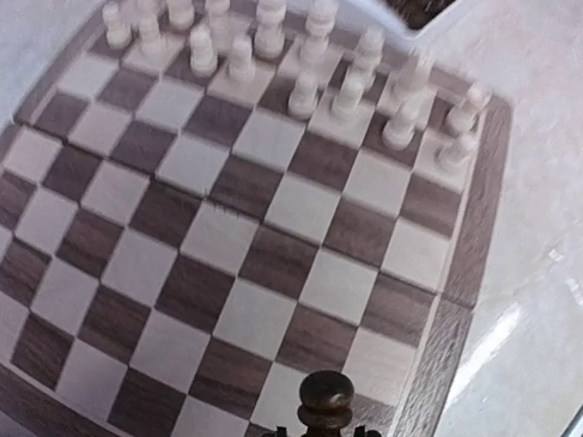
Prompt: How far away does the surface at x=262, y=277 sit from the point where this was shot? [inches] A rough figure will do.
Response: 8

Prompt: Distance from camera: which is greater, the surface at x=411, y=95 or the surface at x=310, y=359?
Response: surface at x=411, y=95

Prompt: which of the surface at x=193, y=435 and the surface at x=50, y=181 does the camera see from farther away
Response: surface at x=50, y=181

